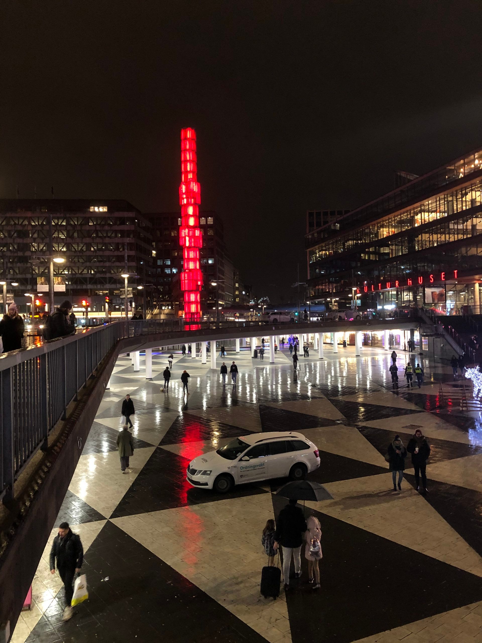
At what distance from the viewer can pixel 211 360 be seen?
41094mm

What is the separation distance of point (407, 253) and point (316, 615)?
2516 inches

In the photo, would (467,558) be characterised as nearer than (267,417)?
Yes

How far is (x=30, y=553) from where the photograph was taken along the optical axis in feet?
8.80

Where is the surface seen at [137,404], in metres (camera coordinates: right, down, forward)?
(-5.52, 4.41, 23.77)

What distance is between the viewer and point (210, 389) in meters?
28.4

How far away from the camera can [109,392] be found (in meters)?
27.6

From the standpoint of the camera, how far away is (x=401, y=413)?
813 inches

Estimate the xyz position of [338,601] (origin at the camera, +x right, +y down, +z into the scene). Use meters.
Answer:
(1.55, 4.47, 7.09)

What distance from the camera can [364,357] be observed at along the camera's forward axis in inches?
1935

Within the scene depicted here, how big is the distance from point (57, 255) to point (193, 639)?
18935 millimetres

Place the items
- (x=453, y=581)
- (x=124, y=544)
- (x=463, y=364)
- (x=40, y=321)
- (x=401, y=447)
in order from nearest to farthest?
(x=453, y=581) → (x=124, y=544) → (x=401, y=447) → (x=40, y=321) → (x=463, y=364)

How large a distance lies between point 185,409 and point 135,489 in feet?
34.1

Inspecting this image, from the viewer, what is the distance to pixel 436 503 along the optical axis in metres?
10.7

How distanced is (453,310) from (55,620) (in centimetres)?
4966

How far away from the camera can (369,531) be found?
9.45m

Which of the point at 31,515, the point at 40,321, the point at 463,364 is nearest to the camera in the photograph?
the point at 31,515

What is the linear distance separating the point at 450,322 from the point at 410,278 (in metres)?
20.0

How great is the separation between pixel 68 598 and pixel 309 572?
13.0ft

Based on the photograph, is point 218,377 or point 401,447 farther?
point 218,377

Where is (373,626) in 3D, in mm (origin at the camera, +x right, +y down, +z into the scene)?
(1933, 4447, 6480)

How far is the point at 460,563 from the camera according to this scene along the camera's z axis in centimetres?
811

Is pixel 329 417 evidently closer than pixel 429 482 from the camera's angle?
No
